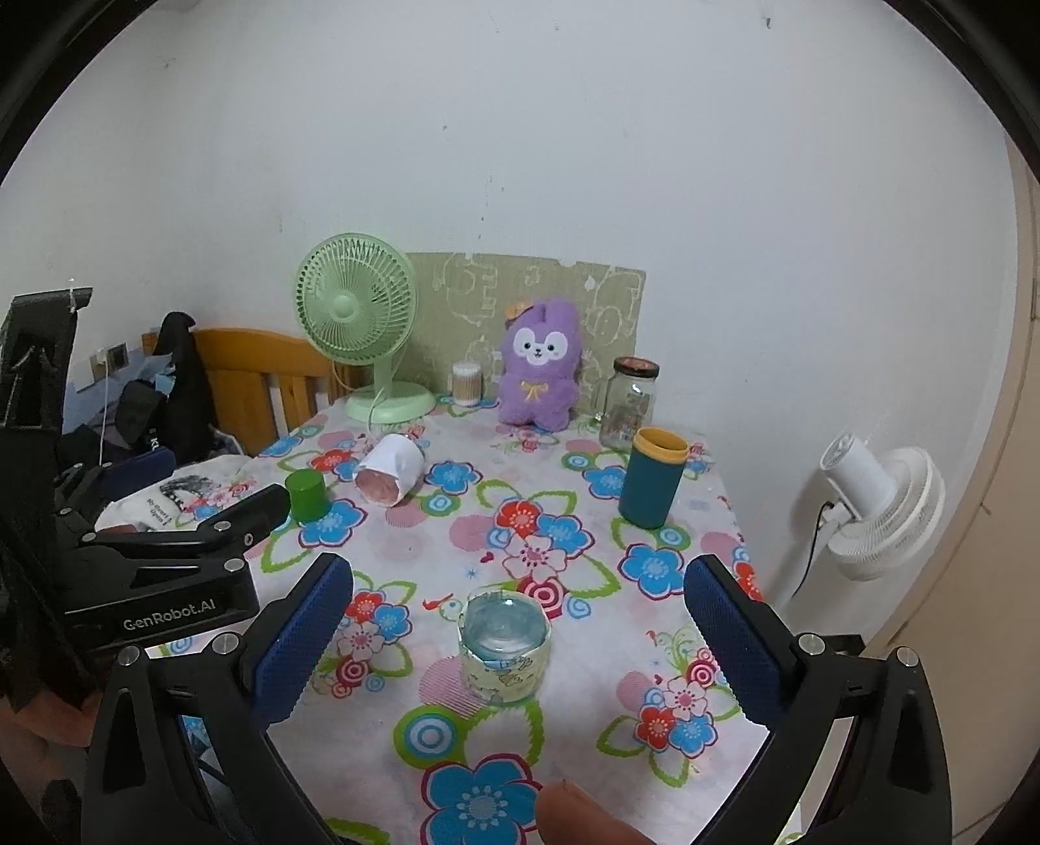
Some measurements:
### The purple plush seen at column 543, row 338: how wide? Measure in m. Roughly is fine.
My estimate is 0.13m.

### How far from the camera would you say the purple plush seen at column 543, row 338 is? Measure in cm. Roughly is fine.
It's about 67cm away.

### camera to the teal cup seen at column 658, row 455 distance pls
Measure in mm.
Somewhere near 419mm.

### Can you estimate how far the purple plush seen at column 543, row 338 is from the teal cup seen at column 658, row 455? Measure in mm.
331mm

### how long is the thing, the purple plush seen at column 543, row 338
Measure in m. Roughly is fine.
around 0.22m

